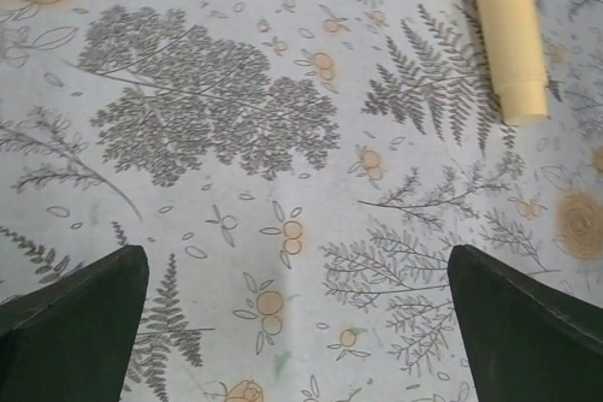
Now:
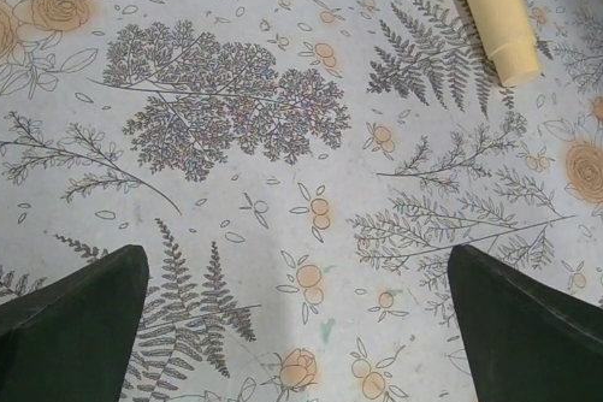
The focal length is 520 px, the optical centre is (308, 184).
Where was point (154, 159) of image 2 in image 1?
[121, 157]
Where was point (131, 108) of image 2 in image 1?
[104, 98]
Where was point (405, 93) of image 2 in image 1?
[401, 118]
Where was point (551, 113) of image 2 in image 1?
[551, 159]
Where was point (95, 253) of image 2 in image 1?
[41, 252]
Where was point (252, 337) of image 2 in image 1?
[198, 363]
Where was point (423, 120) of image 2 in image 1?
[416, 150]
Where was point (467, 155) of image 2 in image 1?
[457, 193]
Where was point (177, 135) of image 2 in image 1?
[150, 133]
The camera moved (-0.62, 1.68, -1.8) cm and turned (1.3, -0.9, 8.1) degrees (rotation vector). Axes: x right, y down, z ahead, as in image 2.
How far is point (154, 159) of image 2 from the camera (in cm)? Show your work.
Same point in image 1: (121, 157)
Lens distortion: small
With the camera's turn undone = (121, 157) rotated by (-1.3, 0.9, -8.1) degrees = (129, 195)
Parallax in y = 195 - 159 = 36 px
Pixels from centre = 195 - 184 = 11 px
Depth = (focal length · move down - pixels from centre · move ahead) / parallax = (520 · 1.68 - 11 · (-1.8)) / 36 = (873.6 - (-19.8)) / 36 = 893.4 / 36 = 24.8 cm
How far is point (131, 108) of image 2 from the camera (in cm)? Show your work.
Same point in image 1: (104, 98)
Lens distortion: small
With the camera's turn undone = (104, 98) rotated by (-1.3, 0.9, -8.1) degrees = (105, 139)
Parallax in y = 139 - 108 = 31 px
Pixels from centre = 139 - 184 = -45 px
Depth = (focal length · move down - pixels from centre · move ahead) / parallax = (520 · 1.68 - (-45) · (-1.8)) / 31 = (873.6 - 81) / 31 = 792.6 / 31 = 25.6 cm
